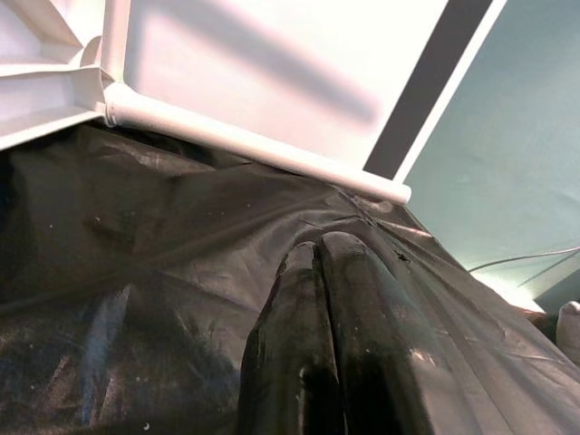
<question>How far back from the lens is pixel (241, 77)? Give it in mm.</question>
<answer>Its depth is about 609 millimetres.</answer>
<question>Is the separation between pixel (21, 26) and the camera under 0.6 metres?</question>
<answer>Yep.</answer>
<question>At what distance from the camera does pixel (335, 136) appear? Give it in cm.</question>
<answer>It's roughly 70.9 centimetres from the lens.</answer>
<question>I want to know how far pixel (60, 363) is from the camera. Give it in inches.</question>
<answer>5.7 inches.</answer>
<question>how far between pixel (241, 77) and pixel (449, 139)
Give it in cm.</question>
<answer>roughly 43.7 centimetres</answer>
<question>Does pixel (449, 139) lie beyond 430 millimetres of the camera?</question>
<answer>Yep.</answer>
